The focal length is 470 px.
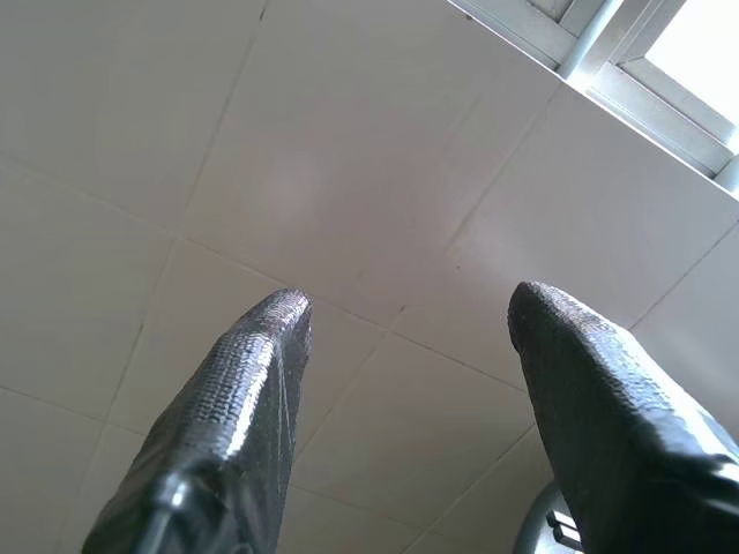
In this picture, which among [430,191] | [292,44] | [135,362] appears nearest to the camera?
[292,44]

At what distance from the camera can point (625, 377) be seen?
2.54 inches

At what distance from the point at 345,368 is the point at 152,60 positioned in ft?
0.961

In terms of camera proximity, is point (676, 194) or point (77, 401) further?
point (77, 401)

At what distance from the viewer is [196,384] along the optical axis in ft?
0.214

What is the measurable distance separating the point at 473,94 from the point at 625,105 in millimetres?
175

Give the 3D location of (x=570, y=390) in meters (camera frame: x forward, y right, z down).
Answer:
(0.074, 0.032, 0.019)

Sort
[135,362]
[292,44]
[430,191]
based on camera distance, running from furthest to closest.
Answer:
[135,362] → [430,191] → [292,44]

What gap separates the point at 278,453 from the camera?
0.072m

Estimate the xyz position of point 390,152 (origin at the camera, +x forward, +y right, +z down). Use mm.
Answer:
(340, 16, -87)

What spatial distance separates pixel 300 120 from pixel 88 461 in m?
0.449

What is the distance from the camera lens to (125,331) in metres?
0.426

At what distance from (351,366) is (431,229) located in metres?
0.155

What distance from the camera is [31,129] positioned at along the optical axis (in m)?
0.335

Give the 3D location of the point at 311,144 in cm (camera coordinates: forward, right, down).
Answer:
(33.7, -4.2, -9.3)

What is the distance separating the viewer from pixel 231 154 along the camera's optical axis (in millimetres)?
342

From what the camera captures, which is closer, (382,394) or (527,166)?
(527,166)

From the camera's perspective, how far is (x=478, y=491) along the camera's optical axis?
0.519 metres

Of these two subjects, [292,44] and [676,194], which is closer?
[292,44]

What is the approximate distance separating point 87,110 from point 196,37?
3.85 inches

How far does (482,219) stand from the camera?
36.4 cm

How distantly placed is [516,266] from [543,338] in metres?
0.310

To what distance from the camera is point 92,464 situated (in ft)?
1.696
